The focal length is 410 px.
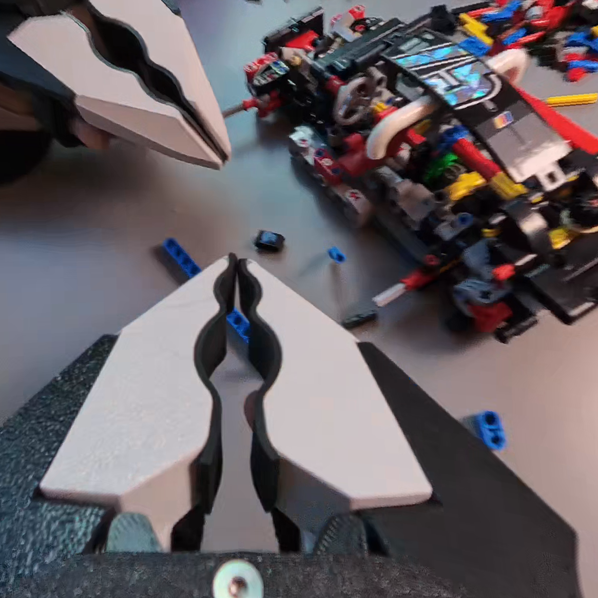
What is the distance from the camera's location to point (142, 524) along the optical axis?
0.184 feet

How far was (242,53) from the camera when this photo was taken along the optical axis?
0.306 meters

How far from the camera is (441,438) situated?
7.7 cm

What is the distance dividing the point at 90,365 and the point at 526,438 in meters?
0.173

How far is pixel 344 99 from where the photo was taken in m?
0.198

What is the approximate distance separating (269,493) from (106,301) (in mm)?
181

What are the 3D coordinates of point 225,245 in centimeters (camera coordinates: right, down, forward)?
(-4.4, -3.1, 23.2)

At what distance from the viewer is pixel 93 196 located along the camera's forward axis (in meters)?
0.255

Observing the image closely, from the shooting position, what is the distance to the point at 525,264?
0.165 meters

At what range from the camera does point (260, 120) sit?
274 millimetres

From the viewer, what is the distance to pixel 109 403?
2.92 inches

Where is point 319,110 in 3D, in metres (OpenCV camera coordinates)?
(0.009, -0.109, 0.241)

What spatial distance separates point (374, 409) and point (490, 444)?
0.118 m

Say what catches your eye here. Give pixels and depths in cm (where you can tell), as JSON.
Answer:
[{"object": "blue beam", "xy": [180, 262], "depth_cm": 22.0}, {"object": "car", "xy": [468, 169]}]
